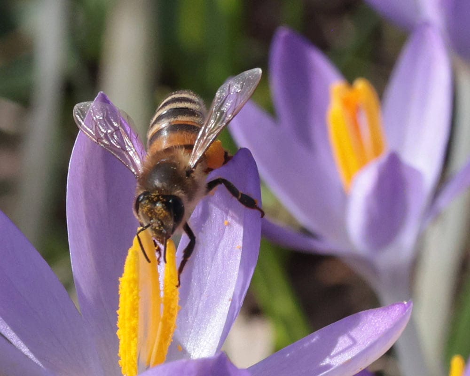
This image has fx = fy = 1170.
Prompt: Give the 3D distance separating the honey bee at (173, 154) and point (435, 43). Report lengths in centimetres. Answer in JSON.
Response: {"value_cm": 3.2}

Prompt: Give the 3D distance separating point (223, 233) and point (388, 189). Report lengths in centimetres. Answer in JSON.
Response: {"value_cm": 2.0}

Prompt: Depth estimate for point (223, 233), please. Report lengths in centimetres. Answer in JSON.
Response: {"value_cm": 8.3}

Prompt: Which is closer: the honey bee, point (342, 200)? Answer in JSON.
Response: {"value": "honey bee"}

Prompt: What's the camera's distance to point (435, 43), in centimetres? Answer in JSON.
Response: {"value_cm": 10.7}

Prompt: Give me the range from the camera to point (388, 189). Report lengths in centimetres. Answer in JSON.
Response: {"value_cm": 9.8}

